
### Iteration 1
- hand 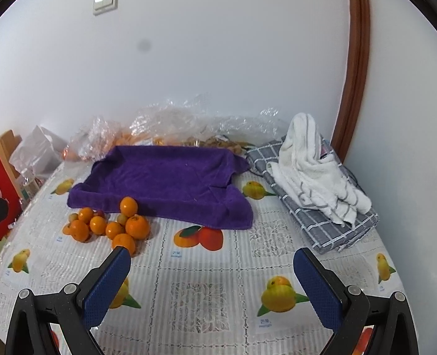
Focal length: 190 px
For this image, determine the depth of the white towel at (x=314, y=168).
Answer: ~34.2 centimeters
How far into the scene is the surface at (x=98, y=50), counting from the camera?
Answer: ~42.0 centimeters
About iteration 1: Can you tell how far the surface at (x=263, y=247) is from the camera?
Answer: ~29.7 centimeters
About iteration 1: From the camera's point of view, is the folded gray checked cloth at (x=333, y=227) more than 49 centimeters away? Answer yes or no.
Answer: No

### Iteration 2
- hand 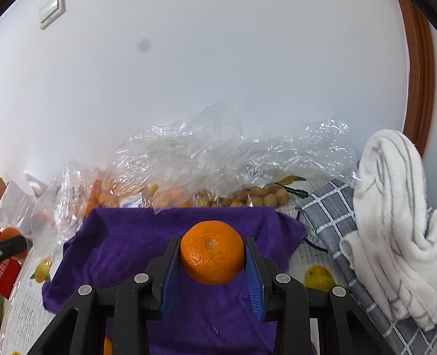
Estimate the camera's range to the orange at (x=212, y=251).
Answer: ~9.5 centimeters
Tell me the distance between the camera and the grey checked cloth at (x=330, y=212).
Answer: ~23.2 centimeters
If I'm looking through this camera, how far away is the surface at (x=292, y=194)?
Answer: ~31.6 centimeters

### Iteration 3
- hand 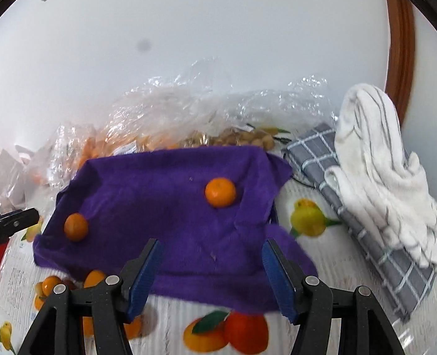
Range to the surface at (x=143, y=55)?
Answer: ~30.3 centimeters
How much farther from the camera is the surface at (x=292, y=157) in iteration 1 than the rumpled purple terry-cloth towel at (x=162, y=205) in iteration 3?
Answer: 13.8 centimeters

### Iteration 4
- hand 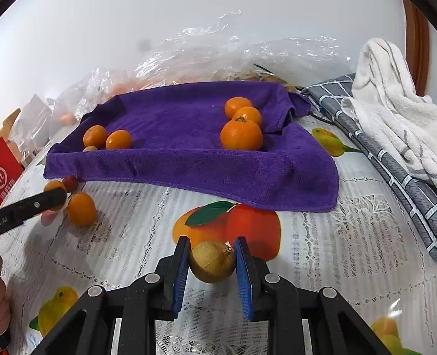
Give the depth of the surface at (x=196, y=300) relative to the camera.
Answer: ~10.3 centimeters
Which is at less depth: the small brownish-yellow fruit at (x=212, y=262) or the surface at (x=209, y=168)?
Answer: The small brownish-yellow fruit at (x=212, y=262)
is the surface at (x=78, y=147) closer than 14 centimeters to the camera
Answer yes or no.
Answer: No
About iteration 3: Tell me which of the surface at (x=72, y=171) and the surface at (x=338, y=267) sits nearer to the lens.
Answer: The surface at (x=338, y=267)
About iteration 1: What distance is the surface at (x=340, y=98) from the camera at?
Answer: ~52.6 centimeters

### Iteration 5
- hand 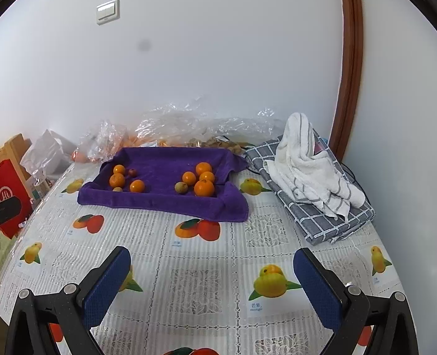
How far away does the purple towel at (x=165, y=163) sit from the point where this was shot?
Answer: ~51.6 centimeters
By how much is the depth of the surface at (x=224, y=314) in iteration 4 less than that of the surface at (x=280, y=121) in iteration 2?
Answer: 23.6 centimeters
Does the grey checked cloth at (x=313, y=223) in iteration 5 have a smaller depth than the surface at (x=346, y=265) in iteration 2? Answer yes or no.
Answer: No
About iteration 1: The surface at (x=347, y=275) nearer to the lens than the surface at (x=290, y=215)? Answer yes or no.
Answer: Yes
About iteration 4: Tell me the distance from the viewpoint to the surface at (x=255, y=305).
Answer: ~6.0 centimeters
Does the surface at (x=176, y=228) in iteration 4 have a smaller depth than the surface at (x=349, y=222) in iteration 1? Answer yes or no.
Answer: Yes
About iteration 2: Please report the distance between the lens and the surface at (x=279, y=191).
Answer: ~30.6 centimeters
